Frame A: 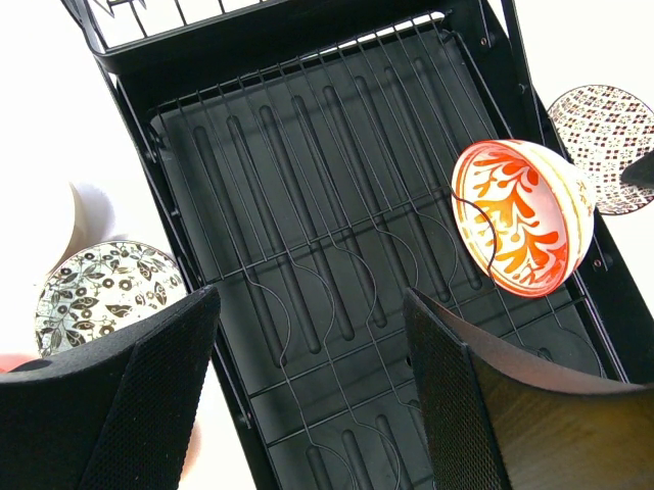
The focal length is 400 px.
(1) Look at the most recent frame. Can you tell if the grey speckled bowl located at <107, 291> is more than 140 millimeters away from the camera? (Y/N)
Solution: Y
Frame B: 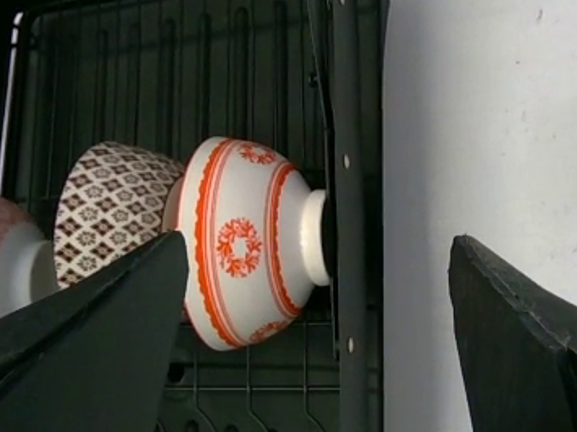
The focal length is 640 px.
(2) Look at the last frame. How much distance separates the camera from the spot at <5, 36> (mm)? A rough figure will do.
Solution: 489 millimeters
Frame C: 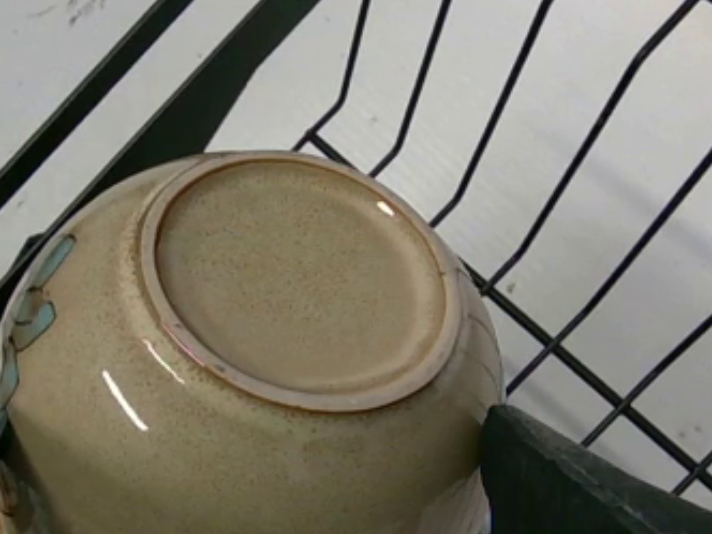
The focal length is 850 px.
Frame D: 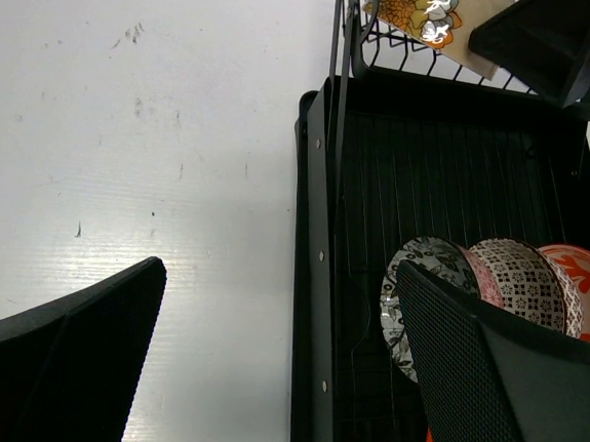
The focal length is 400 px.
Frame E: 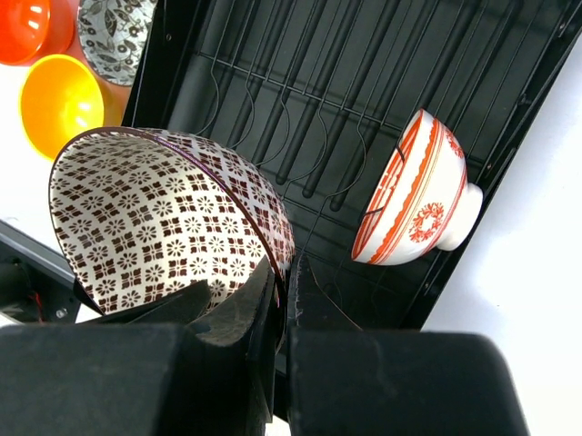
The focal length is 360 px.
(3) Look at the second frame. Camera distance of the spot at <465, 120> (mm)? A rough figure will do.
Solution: 404 millimeters
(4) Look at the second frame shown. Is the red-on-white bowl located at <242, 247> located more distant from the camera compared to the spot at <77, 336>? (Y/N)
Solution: Y
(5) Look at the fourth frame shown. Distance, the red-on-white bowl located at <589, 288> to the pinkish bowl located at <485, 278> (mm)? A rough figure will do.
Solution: 170 millimeters
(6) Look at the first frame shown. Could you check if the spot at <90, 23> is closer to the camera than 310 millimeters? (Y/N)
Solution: Y
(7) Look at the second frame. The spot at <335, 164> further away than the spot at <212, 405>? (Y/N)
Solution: N
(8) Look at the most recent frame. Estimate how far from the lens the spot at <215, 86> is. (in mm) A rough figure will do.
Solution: 349 millimeters
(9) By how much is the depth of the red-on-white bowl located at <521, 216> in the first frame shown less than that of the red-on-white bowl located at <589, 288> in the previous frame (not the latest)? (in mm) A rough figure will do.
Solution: 55 millimeters
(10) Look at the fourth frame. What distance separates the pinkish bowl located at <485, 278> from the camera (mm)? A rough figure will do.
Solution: 276 millimeters
